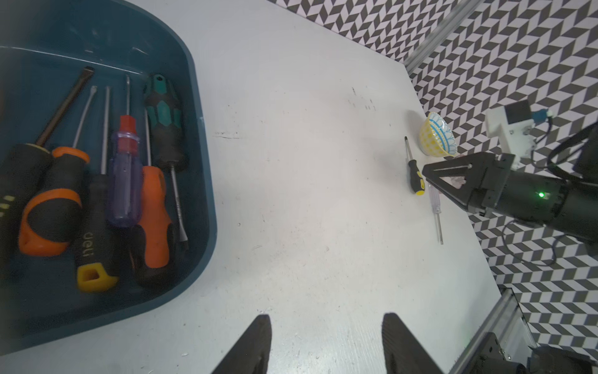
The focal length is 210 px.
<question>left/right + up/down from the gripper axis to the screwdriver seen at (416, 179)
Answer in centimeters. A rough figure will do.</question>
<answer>23 cm to the right; 9 cm down.</answer>
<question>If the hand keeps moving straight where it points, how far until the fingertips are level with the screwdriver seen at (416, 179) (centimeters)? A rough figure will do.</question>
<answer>About 37 cm.</answer>
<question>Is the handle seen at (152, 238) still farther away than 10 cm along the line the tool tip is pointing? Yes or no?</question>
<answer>No.</answer>
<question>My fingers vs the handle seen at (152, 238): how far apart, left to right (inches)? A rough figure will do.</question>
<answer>5 in to the left.</answer>
